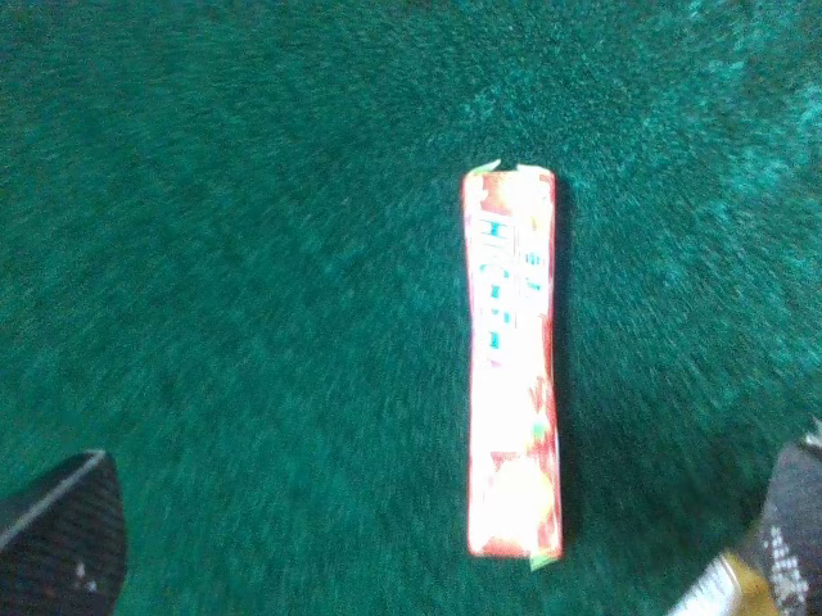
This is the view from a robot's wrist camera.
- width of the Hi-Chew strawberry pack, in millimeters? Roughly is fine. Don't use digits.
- twenty-six millimetres
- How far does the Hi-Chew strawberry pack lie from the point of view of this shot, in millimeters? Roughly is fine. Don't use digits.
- two hundred fifty-eight millimetres
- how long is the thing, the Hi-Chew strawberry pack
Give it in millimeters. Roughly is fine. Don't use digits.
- one hundred twenty-four millimetres
